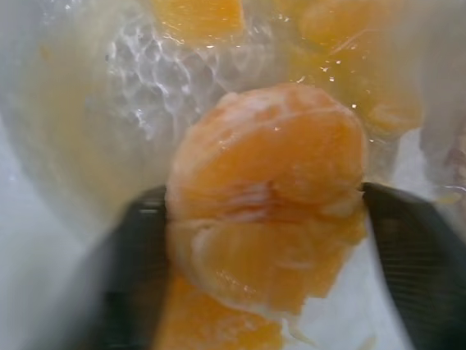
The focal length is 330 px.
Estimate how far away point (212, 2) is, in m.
0.100
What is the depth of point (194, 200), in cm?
8.7
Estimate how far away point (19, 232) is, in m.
0.104
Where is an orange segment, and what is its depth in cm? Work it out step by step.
Position in the image: (196, 2)
Edges: (153, 6), (240, 6)
Apparent size = 240 - 153 = 87 px
Actual size ~ 2.7 cm
Distance = focal length * actual size / apparent size = 330 * 2.7 / 87 = 10.2 cm
